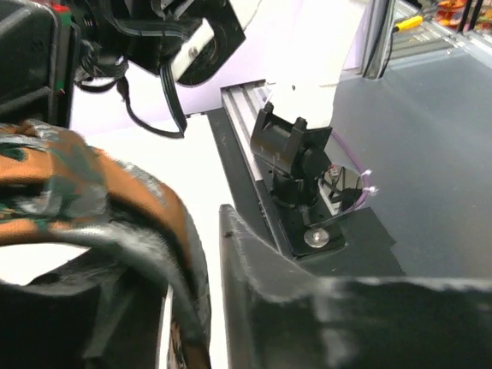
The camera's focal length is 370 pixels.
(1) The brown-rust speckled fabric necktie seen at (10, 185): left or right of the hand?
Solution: I'd say left.
